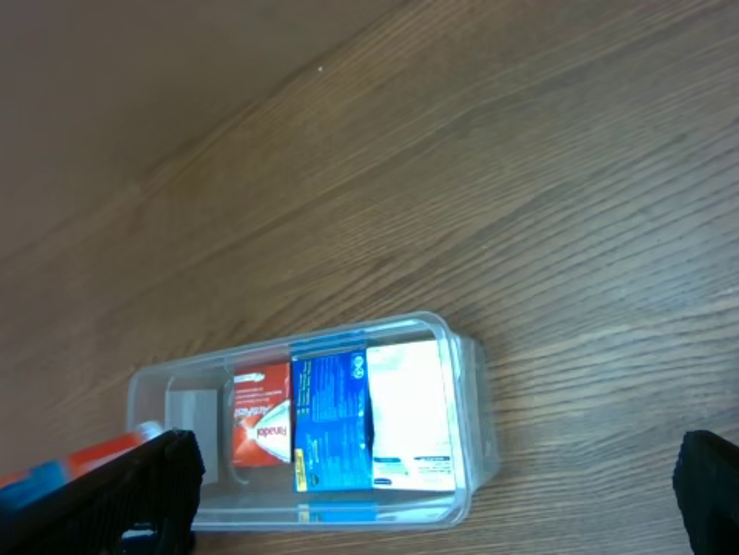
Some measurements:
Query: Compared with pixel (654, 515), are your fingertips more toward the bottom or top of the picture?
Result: Top.
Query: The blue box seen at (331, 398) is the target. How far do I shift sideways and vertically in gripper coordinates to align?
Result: Left: 3.4 inches and down: 7.8 inches.
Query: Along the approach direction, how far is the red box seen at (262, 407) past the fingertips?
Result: 11.6 inches.
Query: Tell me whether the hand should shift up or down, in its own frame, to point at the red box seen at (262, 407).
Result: Down.
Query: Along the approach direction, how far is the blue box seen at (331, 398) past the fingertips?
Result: 10.6 inches.
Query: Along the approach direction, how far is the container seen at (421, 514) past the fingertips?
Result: 6.8 inches.
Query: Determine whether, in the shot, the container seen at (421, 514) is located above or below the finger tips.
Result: Below.
